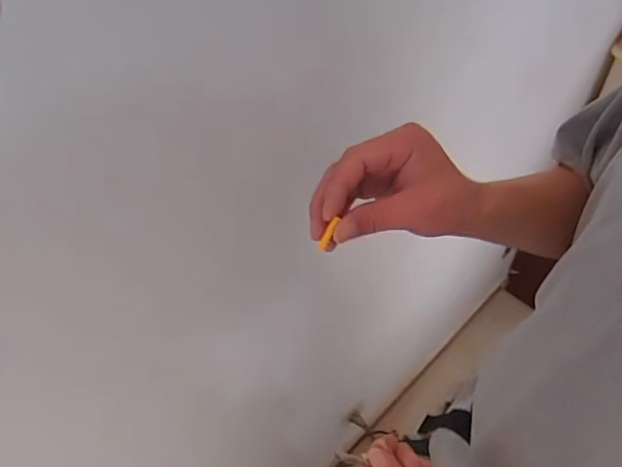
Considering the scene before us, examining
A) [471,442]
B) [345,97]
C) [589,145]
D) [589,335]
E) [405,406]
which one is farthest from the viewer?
[405,406]

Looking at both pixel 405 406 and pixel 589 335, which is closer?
pixel 589 335

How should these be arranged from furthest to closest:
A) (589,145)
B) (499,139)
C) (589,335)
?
(499,139) > (589,145) > (589,335)

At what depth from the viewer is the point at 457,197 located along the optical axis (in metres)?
0.357

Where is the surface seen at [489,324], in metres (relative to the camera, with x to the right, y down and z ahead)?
(0.603, 0.306, 1.553)

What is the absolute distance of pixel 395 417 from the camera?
1.487m

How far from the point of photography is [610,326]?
0.274 m

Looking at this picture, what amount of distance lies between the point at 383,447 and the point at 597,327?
0.209 metres

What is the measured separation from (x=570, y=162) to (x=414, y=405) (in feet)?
4.061

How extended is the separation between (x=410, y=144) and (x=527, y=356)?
208 mm

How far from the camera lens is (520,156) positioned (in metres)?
1.168

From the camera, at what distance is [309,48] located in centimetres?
84.4

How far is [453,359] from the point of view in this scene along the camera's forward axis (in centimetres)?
152.6

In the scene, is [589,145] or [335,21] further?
[335,21]

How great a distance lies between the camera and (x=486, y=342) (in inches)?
60.27

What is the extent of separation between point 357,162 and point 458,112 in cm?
79.8

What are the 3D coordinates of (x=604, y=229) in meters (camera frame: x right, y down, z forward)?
(0.204, -0.003, 0.316)

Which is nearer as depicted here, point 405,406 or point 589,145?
point 589,145

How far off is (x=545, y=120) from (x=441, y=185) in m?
0.925

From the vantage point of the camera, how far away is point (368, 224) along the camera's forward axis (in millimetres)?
340

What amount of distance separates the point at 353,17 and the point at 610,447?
0.695m

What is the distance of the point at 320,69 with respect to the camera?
871mm

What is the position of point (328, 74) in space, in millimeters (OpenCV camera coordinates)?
(34, -303, 889)
